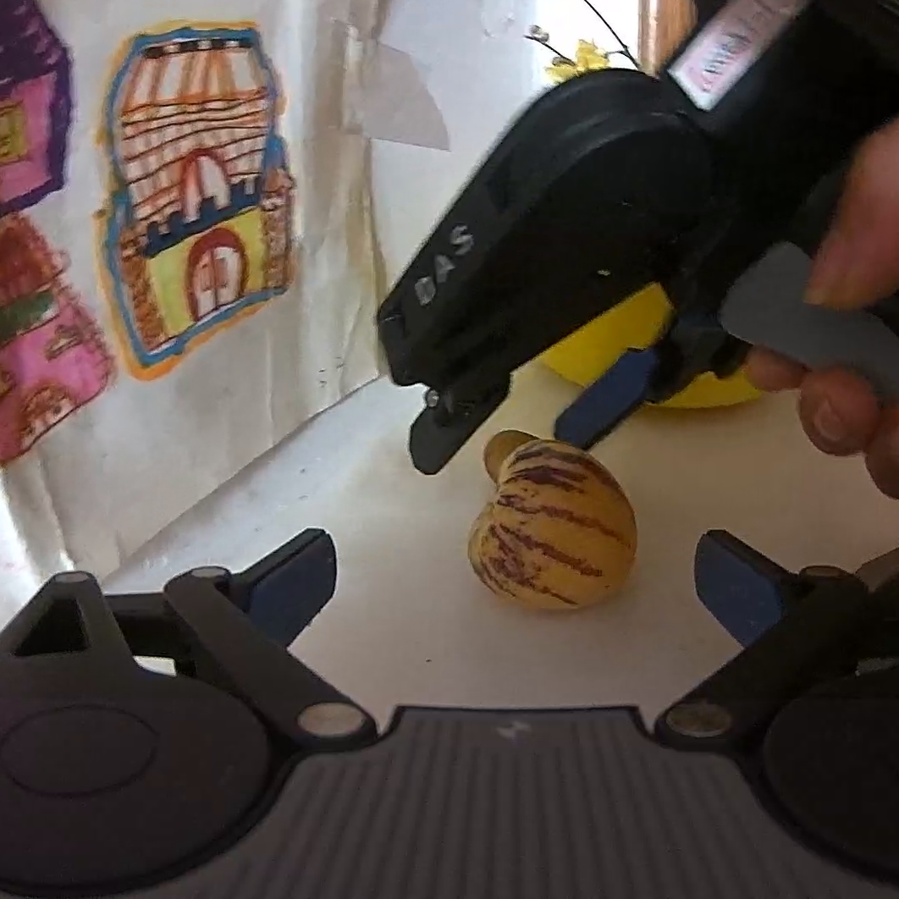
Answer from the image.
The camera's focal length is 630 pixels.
Input: Pulled directly away from the camera, would the striped melon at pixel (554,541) lead the way ahead of the big yellow-green fruit at pixel (634,323)?
Output: no
Input: As a diptych made by cutting this image in two, which panel omits the big yellow-green fruit at pixel (634,323), left or right?
Output: left
Input: Which would a tape measure from the camera show a smaller reading for, the big yellow-green fruit at pixel (634,323) or the striped melon?
Output: the striped melon
